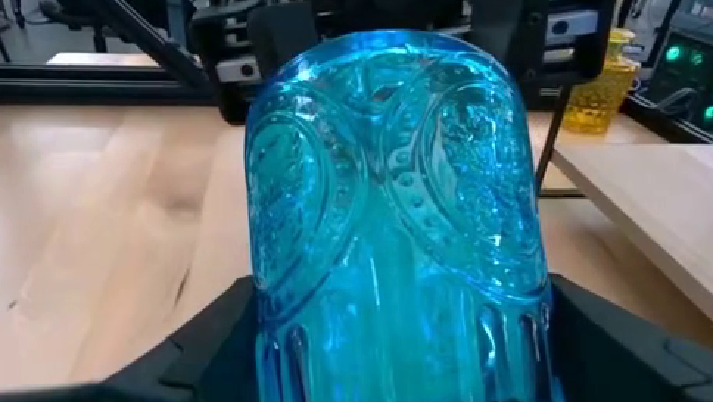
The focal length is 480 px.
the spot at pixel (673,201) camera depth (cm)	31.8
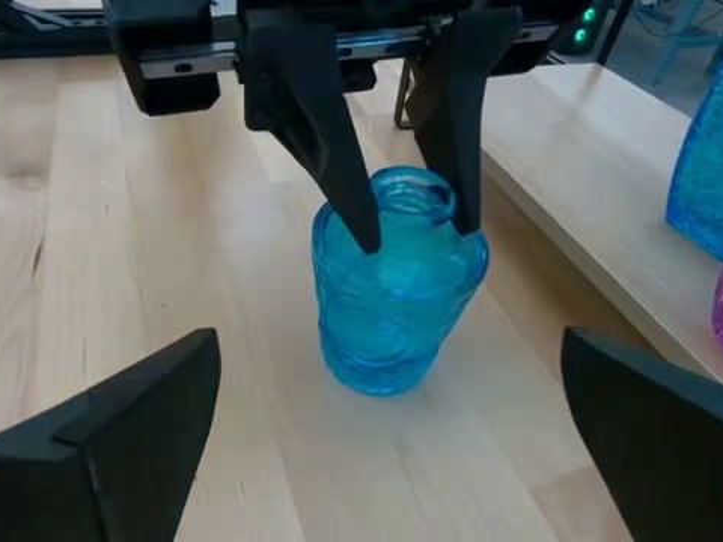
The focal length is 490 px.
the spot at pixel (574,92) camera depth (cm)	40.7
